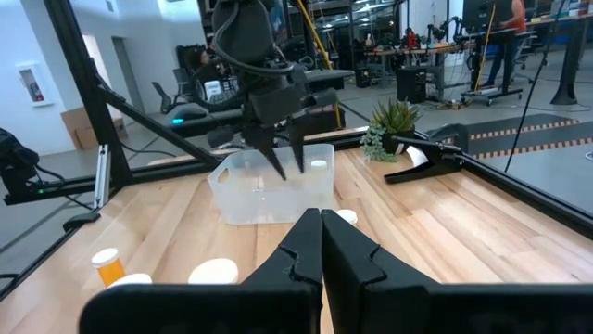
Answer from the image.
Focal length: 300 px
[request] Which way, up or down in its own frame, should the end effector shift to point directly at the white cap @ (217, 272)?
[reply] The gripper should go down.
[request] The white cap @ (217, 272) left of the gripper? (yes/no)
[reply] yes
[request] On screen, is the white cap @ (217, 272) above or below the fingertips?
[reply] The white cap @ (217, 272) appears below the fingertips in the picture.
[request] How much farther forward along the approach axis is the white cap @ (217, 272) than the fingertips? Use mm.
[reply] About 130 mm along the axis.
